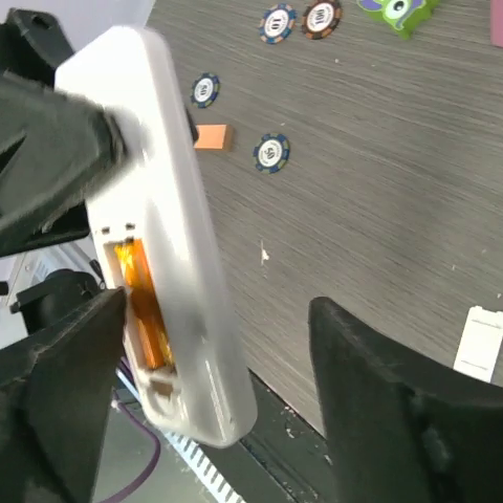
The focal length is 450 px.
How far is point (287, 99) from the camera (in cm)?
43.4
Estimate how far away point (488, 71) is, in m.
0.329
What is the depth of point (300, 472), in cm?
38.9
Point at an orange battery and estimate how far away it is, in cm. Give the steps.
Location: (139, 292)
Edges: (126, 240), (160, 367)
Apparent size = √((160 − 126)² + (367 − 240)²) = 131 px
Actual size ≈ 4.3 cm
Depth = focal length × actual size / apparent size = 450 × 4.3 / 131 = 14.8 cm
